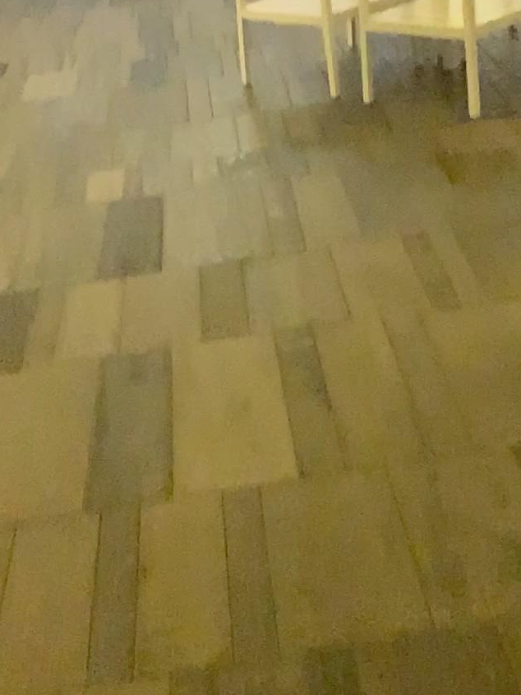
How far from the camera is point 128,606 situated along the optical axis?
2.00 meters

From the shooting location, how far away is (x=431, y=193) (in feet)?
11.3

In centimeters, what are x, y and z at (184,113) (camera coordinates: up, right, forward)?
(79, -26, 439)

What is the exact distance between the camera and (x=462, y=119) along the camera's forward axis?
3978 mm

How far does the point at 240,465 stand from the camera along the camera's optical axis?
233cm

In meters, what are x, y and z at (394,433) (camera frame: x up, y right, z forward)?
(-0.16, 0.24, 2.36)

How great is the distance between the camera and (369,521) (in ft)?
6.97

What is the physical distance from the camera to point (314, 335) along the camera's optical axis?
277 cm

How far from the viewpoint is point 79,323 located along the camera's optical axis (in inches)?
117

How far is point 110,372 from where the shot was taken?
2.73 metres

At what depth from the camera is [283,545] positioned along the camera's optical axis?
2.09 metres
